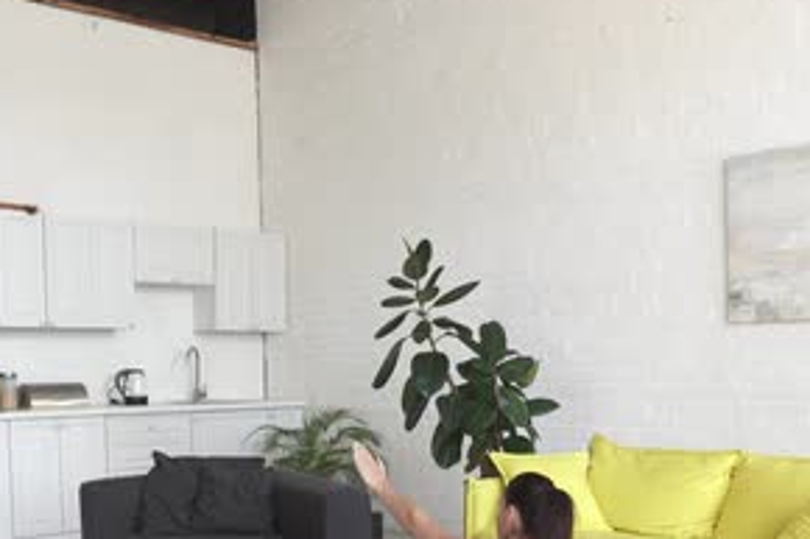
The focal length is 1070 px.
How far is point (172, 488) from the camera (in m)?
4.869
